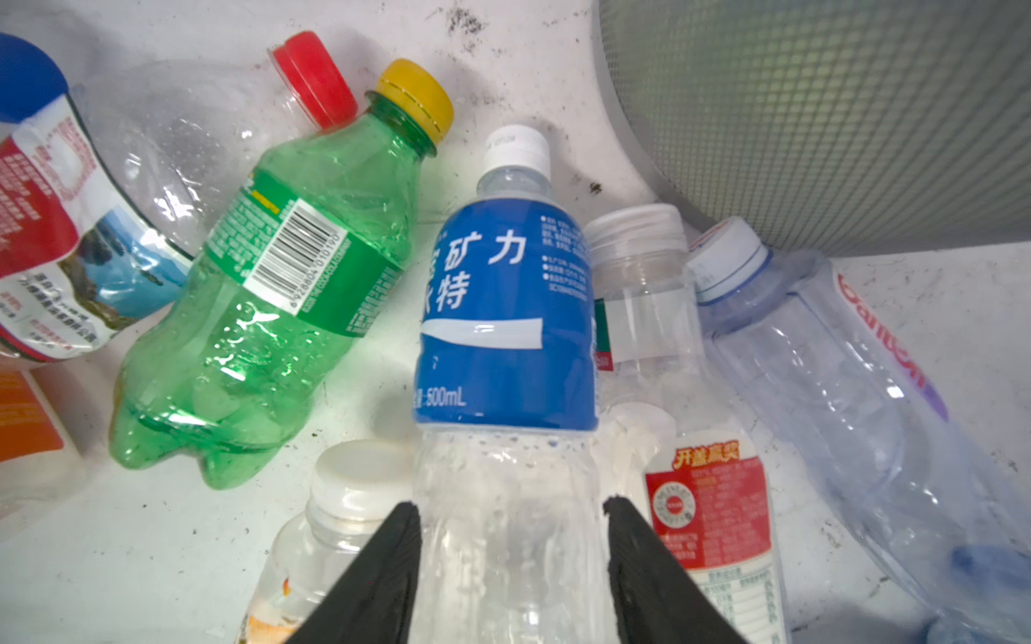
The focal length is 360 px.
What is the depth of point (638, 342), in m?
0.144
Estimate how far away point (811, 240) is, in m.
0.146
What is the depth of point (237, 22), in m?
0.174
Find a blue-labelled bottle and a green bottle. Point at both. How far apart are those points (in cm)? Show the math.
Blue-labelled bottle: at (505, 312), depth ≈ 10.9 cm
Green bottle: at (267, 312), depth ≈ 11.8 cm
Gap in the image plane ≈ 7.8 cm
Depth gap = 11.8 - 10.9 = 0.9 cm
Total distance = √(gap in the image plane² + depth gap²) = √(7.8² + 0.9²) = 7.9 cm
